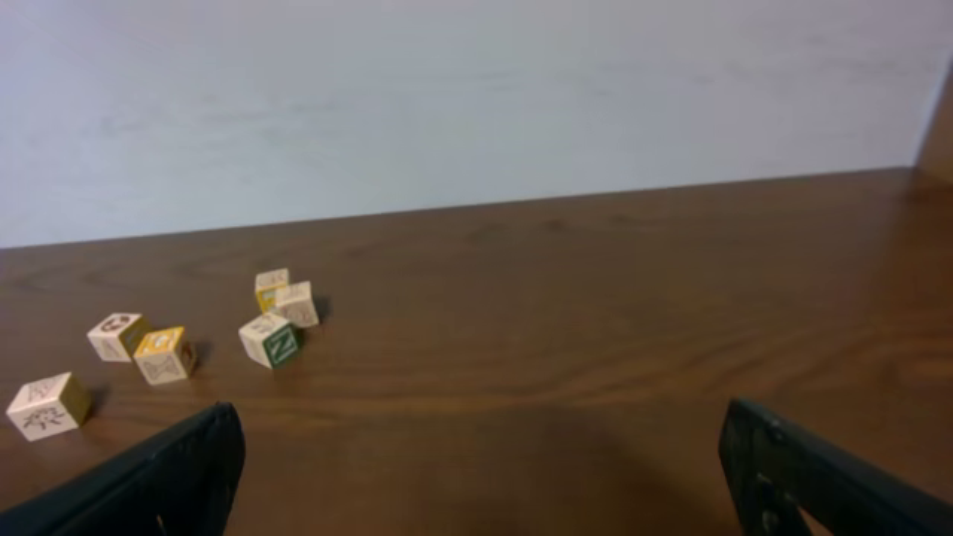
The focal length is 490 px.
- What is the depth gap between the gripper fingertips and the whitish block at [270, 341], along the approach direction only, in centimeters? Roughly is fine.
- In the gripper's forward direction, the gap from the tips to the whitish block at [270, 341] measures 24 centimeters.
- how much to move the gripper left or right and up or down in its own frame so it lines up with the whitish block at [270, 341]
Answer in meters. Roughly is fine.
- The alignment correction needed for the whitish block at [270, 341] in the gripper's frame is 0.16 meters left and 0.14 meters down.
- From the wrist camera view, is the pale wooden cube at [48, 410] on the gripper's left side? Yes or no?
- yes
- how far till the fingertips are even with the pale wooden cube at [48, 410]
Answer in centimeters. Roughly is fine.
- Depth-wise, along the approach, the pale wooden cube at [48, 410] lies in front of the fingers by 18 centimeters.
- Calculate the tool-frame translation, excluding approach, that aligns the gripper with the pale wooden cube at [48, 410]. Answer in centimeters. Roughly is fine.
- The alignment correction needed for the pale wooden cube at [48, 410] in the gripper's frame is 29 centimeters left and 15 centimeters down.
